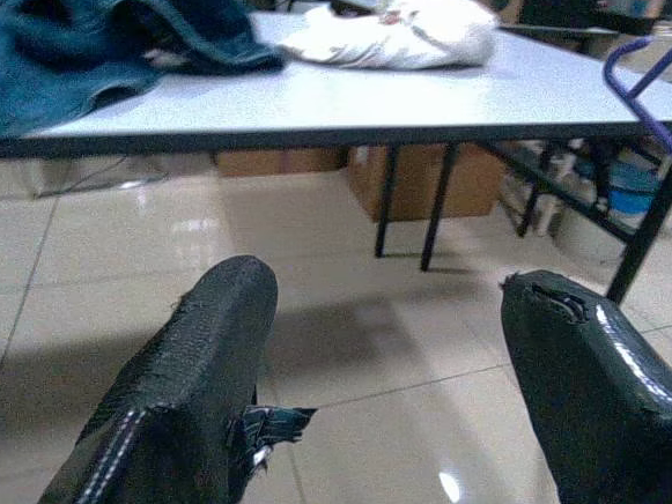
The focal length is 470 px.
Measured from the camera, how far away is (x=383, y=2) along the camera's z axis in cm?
70.2

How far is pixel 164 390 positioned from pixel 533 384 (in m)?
0.06

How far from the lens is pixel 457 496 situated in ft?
2.87

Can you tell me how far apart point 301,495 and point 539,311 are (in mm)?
888

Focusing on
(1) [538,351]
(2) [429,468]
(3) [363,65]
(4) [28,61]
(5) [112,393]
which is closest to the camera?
(5) [112,393]

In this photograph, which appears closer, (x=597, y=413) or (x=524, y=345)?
(x=597, y=413)

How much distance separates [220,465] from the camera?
0.07m

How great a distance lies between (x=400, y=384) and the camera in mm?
1086

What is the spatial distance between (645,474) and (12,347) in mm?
1268

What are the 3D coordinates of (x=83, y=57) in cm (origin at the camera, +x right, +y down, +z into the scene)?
(-22.7, -17.5, 42.6)

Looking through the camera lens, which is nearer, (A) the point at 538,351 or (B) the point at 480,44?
(A) the point at 538,351

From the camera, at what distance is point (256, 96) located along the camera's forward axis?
17.85 inches

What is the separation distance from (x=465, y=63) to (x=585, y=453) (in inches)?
26.27

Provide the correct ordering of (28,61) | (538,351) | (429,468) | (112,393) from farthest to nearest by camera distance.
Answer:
1. (429,468)
2. (28,61)
3. (538,351)
4. (112,393)

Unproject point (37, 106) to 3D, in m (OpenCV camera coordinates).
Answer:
(-0.217, -0.106, 0.346)

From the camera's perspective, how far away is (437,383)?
1.09 m

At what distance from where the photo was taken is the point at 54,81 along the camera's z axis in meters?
0.39

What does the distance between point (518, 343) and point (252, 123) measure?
1.114 ft

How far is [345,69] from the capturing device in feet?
1.90

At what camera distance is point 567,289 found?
0.08 meters

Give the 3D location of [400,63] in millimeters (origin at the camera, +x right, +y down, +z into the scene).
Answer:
(84, -245, 603)

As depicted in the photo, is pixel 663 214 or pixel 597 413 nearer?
pixel 597 413
